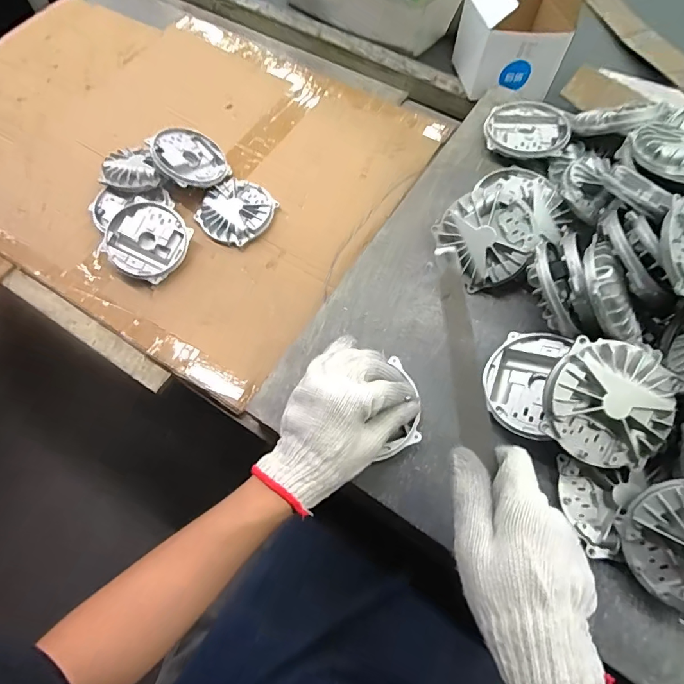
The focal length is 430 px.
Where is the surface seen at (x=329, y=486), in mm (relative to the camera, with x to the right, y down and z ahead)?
(-11, 128, 384)

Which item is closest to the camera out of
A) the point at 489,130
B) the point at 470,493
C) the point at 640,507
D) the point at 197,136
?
the point at 470,493

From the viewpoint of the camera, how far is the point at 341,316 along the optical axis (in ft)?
1.680

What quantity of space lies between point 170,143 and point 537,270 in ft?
1.842

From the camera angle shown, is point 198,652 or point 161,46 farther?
point 161,46

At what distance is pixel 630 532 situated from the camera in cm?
37.7

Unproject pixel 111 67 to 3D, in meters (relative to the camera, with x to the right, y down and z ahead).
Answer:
(-0.431, -0.513, 0.811)

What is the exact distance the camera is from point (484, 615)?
0.279 meters

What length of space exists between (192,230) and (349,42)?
47.7 centimetres

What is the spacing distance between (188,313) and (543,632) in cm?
52.0

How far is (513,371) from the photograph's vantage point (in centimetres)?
46.2

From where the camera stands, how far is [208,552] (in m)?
0.359

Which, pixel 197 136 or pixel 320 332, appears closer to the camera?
pixel 320 332

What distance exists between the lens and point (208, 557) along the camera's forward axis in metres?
0.359

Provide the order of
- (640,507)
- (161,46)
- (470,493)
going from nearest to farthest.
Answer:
(470,493), (640,507), (161,46)

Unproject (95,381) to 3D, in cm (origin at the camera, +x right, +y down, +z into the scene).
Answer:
(-70.5, 11.3, 124.4)

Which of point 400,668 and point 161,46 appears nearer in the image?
point 400,668

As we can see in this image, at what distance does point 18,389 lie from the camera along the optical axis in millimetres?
1191

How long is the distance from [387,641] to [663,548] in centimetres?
29.8

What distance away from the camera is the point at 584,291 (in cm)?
42.4

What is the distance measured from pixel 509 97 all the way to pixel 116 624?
79.4 centimetres

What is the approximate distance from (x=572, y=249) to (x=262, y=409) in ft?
1.191

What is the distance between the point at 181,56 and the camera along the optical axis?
2.680 feet
